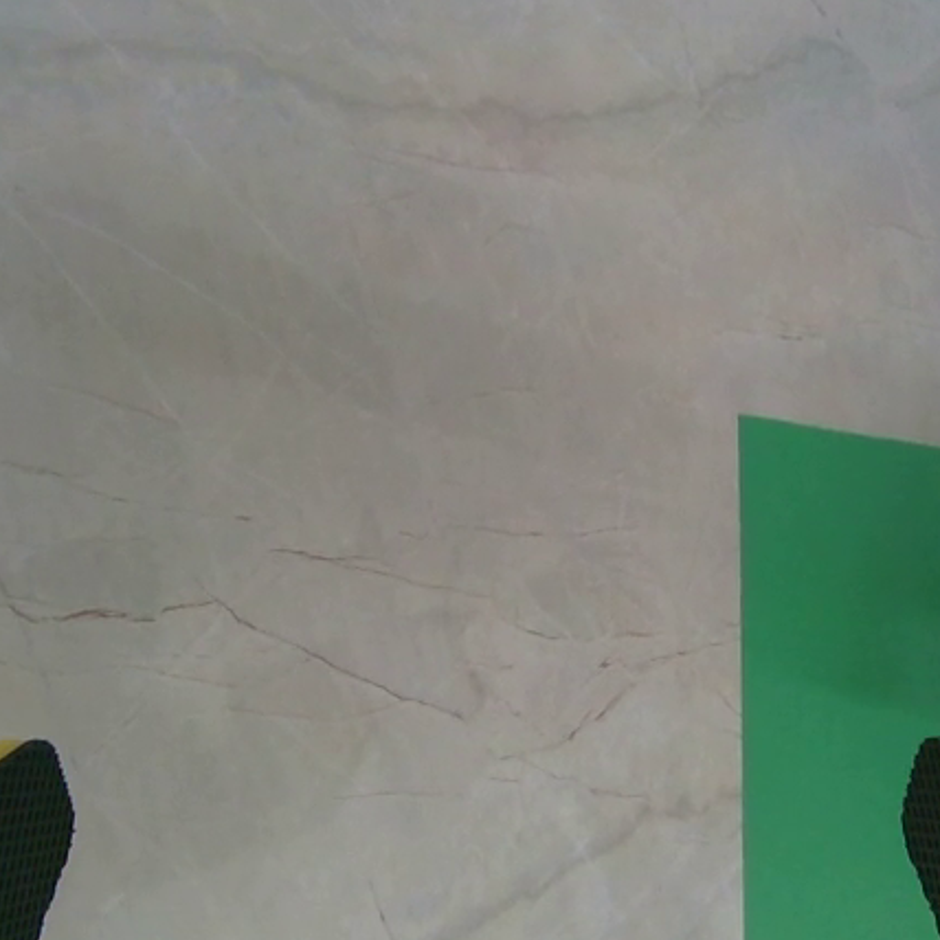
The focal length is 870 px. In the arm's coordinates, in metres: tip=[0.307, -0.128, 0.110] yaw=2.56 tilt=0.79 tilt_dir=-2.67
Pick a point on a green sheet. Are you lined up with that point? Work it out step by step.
Green sheet: pixel (936, 591)
Spot straight below the gripper: (279, 717)
Error right in the image: about 0.194 m
Error up in the image: about 0.028 m
Image right, in the arm's axes = (cos(yaw), sin(yaw)) = (cos(2.56), sin(2.56)) = (-0.836, 0.549)
Image up, in the arm's axes = (-sin(yaw), cos(yaw)) = (-0.549, -0.836)
Move = error right * image right + error up * image up = 0.194 * (-0.836, 0.549) + 0.028 * (-0.549, -0.836) = (-0.178, 0.083) m
Goal = tip + move = (0.307, -0.128) + (-0.178, 0.083) = (0.129, -0.045) m
Length of the move = sqrt((-0.178)^2 + 0.083^2) = 0.196 m
Lined up (within 0.02 m)? 0.196 >= 0.02, so no
